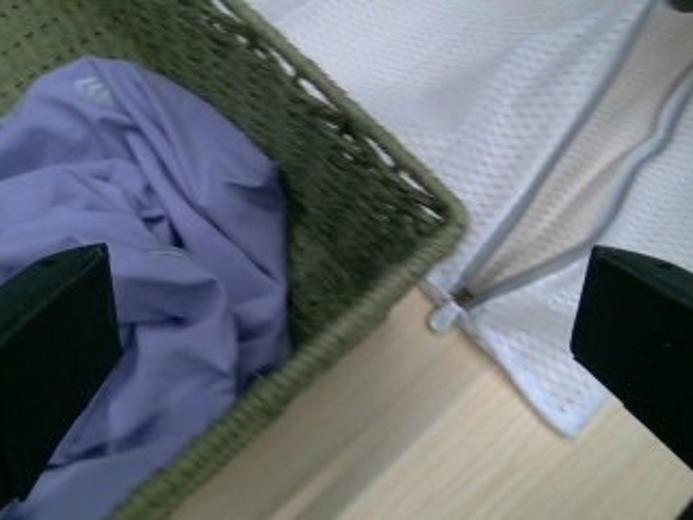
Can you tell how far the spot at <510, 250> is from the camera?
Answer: 28.0cm
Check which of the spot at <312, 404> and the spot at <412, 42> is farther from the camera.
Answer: the spot at <412, 42>
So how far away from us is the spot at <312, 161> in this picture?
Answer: 21.4cm
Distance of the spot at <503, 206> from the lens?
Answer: 27.7cm
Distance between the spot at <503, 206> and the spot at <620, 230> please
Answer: 7.9cm
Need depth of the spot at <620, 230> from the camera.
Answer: 29.6cm
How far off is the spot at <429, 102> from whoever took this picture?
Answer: 30.5cm
